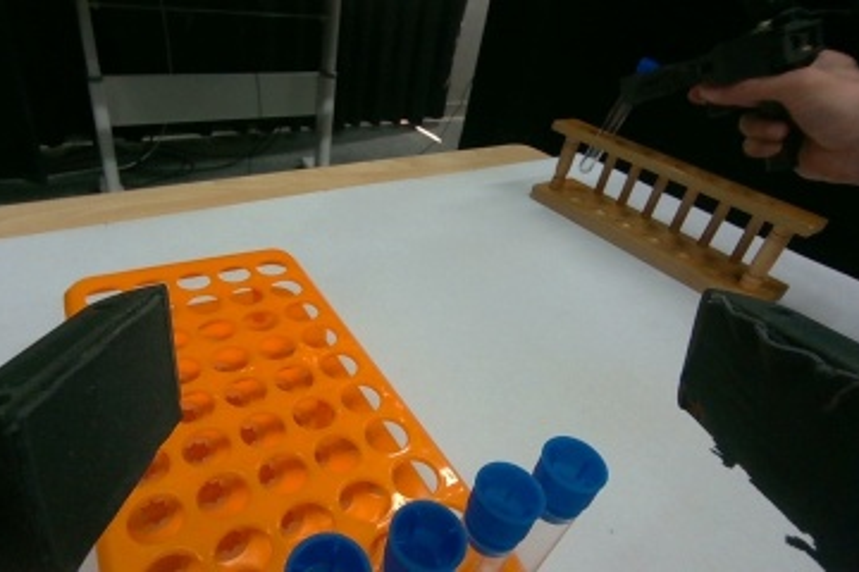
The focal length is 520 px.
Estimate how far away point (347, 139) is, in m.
2.456
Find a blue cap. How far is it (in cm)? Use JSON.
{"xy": [504, 511], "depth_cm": 12.0}
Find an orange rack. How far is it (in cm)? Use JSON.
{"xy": [299, 454], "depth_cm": 19.9}
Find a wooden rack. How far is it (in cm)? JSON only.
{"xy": [686, 256], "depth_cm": 46.8}
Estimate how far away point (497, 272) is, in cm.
42.7
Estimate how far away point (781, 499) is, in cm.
7.0
